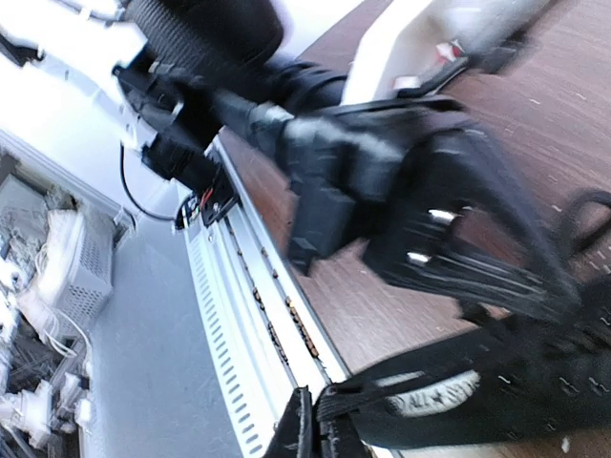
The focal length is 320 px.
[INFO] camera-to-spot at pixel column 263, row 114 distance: 141 millimeters
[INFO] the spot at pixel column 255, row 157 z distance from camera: 478 millimeters
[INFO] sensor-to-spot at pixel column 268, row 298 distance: 323 millimeters
